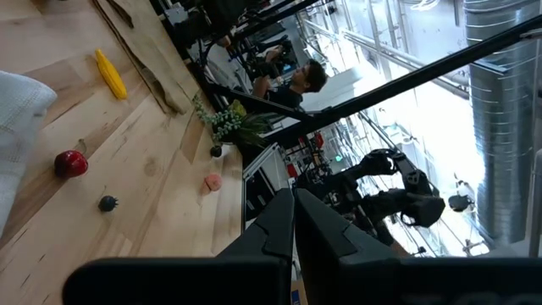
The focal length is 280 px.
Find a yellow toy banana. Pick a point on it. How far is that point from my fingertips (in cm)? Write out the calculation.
Where the fingertips would meet: at (297, 203), depth ≈ 11.0 cm
Yellow toy banana: at (106, 67), depth ≈ 34.3 cm
Forward = object depth − fingertip depth = 34.3 − 11.0 = 23.3 cm
Right of the fingertips ≈ -22.0 cm
Down from the fingertips ≈ -13.0 cm
Distance = √(forward² + right² + down²) = √(23.3² + (-22.0)² + (-13.0)²) = 34.6 cm
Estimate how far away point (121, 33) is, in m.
0.426
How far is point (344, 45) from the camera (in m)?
4.465
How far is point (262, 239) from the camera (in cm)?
6.5
